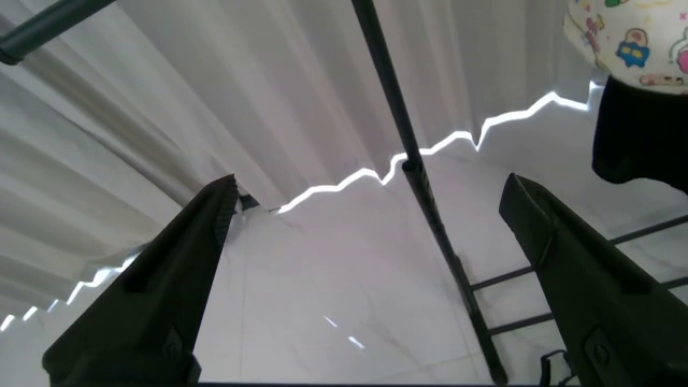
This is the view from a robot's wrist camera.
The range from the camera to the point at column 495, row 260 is 1163 millimetres.
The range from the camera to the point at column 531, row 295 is 1057 millimetres.
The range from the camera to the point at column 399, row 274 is 1264 millimetres.
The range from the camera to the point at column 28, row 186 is 1351 millimetres.
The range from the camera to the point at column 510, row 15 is 1138 millimetres.
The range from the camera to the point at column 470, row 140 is 1460 millimetres.
